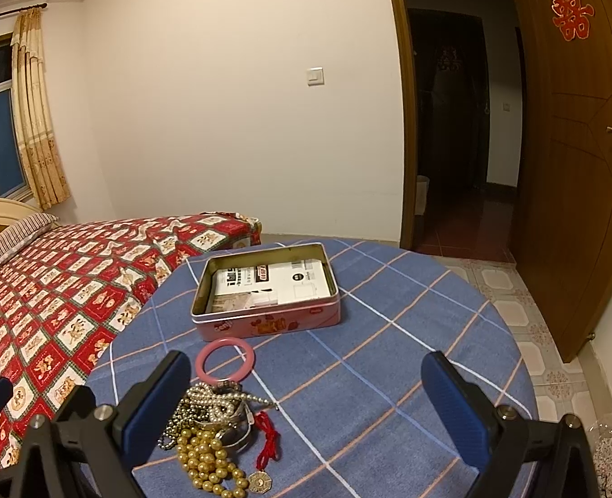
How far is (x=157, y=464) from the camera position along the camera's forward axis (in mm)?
184

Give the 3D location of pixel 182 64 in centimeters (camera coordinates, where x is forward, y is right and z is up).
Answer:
(133.0, -75.9, 117.9)

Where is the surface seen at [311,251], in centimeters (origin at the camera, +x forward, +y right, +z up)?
(47.5, 0.9, -0.3)

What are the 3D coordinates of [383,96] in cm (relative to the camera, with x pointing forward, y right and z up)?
(121.1, 39.0, 77.6)

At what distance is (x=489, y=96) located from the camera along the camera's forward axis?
2.119m

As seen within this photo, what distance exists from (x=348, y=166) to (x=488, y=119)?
6.962 ft

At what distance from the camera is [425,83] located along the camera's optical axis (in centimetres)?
223.8

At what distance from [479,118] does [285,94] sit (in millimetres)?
2223

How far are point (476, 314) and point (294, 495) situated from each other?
31.5 cm

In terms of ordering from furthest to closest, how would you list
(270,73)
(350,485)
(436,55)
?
(436,55) > (270,73) > (350,485)

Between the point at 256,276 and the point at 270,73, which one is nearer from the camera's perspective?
the point at 256,276

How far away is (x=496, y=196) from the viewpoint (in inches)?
102.65

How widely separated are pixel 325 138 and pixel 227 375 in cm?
134.3

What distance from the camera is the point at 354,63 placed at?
1.160 meters

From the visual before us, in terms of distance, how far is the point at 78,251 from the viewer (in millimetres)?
749

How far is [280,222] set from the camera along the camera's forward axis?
67.81 inches

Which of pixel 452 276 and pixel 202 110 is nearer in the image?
pixel 452 276

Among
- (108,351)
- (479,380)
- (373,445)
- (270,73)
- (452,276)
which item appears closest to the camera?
(373,445)

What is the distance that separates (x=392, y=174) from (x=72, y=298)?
1.464 metres

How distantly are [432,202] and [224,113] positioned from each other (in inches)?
76.18

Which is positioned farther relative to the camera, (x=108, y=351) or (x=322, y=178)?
(x=322, y=178)

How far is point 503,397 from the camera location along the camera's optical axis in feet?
0.672

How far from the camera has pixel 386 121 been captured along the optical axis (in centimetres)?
127.1
